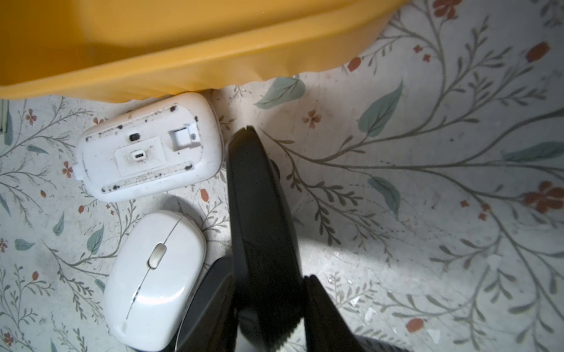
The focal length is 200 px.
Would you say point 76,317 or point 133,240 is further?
point 76,317

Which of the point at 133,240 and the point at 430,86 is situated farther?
the point at 133,240

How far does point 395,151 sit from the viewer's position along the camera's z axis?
11.7cm

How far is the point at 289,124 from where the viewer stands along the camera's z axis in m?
0.13

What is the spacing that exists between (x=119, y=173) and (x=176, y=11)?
11.3 centimetres

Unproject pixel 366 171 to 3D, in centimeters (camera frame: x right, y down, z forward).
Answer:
(5.8, -0.1, 12.2)

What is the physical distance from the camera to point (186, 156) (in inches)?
4.94

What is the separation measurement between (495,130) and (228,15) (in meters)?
0.17

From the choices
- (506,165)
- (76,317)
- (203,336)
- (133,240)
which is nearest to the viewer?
(203,336)

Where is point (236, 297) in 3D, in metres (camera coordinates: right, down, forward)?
(-0.014, 0.044, 0.075)

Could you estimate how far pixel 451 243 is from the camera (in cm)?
11.4

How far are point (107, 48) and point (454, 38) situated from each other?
235mm

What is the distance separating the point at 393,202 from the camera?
0.12m

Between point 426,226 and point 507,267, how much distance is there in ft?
0.14

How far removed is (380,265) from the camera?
12.4cm

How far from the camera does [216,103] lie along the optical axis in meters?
0.14

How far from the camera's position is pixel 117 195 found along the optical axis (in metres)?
0.14
